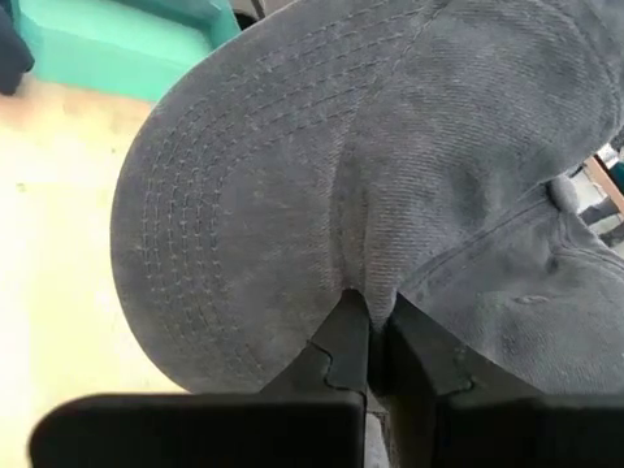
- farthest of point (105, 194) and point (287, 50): Point (105, 194).
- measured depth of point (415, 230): 3.9 in.
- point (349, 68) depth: 4.2 in.
